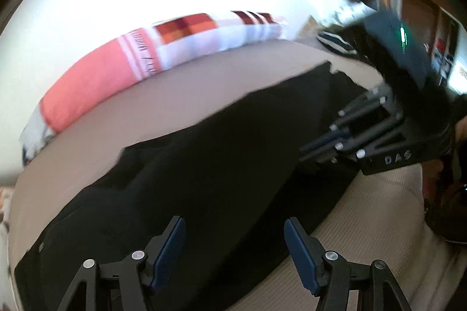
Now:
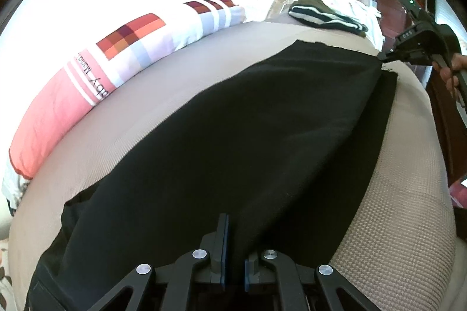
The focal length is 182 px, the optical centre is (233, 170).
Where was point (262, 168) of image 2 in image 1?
[297, 145]
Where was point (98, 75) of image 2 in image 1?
[151, 55]
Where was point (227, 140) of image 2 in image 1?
[274, 125]
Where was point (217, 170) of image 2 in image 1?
[269, 141]
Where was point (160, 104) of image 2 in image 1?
[213, 93]
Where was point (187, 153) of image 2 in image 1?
[248, 127]
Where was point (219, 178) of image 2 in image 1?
[270, 145]
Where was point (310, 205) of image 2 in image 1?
[324, 170]
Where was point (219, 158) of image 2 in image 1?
[270, 134]
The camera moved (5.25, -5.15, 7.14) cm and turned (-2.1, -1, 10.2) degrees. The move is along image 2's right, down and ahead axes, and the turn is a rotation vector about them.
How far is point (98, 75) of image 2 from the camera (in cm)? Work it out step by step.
Match in image 1: (151, 55)
Lens distortion: too large to triangulate
Estimated depth ≈ 28.5 cm
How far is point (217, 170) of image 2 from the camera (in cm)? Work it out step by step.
Match in image 1: (269, 141)
Lens distortion: small
With the camera's turn undone = (269, 141) rotated by (2.1, 1, -10.2) degrees = (266, 128)
Disparity in x = 266 - 217 = 49 px
Pixels from centre = 266 - 233 = 33 px
Depth = (focal length · move right - pixels from centre · move ahead) / disparity = (182 · 5.25 - 33 · 7.14) / 49 = (955.5 - 235.62) / 49 = 719.88 / 49 = 14.7 cm
